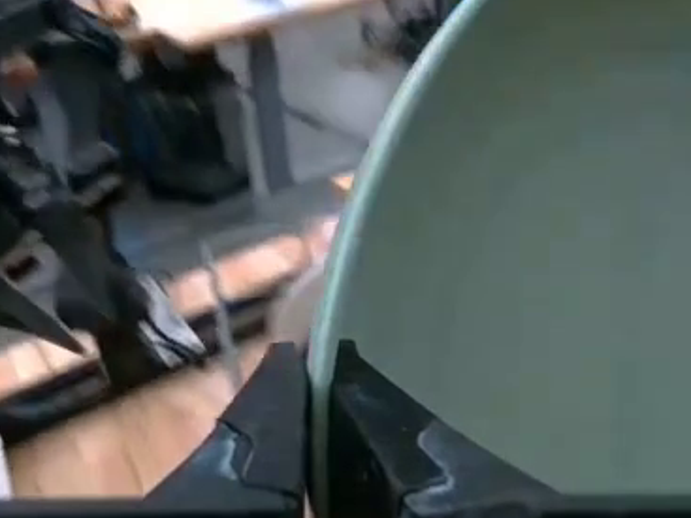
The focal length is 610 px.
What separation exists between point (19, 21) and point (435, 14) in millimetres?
3596

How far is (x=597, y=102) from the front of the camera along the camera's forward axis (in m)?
0.14

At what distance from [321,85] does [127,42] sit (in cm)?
187.4

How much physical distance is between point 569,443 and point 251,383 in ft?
0.30

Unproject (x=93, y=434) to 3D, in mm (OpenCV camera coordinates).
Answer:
(-284, 198, 648)

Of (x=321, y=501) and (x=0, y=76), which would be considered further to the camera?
(x=0, y=76)

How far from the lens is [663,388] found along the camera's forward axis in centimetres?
16.1

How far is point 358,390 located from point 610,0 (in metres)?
0.10

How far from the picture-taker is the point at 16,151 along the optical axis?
365mm

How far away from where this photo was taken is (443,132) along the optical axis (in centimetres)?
12.3

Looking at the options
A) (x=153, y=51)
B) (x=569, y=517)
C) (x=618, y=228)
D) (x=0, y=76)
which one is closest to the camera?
(x=569, y=517)

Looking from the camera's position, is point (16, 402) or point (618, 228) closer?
point (618, 228)

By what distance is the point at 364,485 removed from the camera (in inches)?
2.88

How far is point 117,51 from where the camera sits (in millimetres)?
609

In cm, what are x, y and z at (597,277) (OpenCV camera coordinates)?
(5.7, 0.4, 15.1)

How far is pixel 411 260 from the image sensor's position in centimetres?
12.5

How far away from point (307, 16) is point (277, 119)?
45.4 centimetres

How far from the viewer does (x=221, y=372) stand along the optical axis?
0.71 metres

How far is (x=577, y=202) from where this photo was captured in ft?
0.48

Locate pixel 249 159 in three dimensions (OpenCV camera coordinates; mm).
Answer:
(-397, -406, 2469)

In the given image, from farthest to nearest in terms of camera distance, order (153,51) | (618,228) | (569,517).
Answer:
(153,51) → (618,228) → (569,517)

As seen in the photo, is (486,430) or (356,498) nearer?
(356,498)

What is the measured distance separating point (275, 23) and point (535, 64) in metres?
1.93
